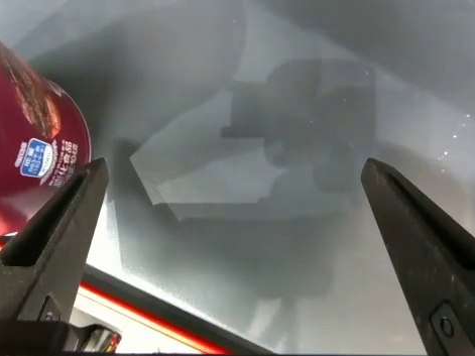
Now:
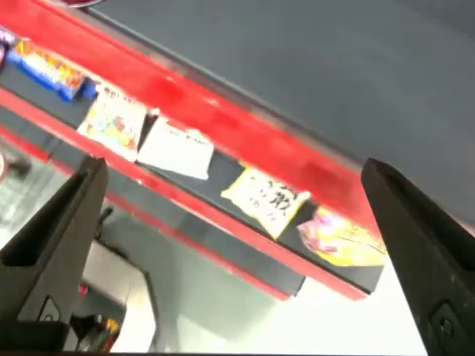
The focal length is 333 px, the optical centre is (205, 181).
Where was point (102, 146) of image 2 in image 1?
hidden
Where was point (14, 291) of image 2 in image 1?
on the gripper
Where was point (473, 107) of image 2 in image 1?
out of view
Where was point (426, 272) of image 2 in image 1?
on the gripper
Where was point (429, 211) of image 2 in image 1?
on the gripper
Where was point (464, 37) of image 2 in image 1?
out of view
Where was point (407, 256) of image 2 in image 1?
on the gripper
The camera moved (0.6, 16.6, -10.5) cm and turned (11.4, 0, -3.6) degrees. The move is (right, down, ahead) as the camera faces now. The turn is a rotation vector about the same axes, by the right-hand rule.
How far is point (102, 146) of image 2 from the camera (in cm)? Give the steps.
Match in image 1: hidden, so can't triangulate
Estimated depth ≈ 64.8 cm
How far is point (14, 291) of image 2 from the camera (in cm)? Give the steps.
Match in image 1: it moves with the camera, so can't triangulate
Estimated depth ≈ 7.0 cm
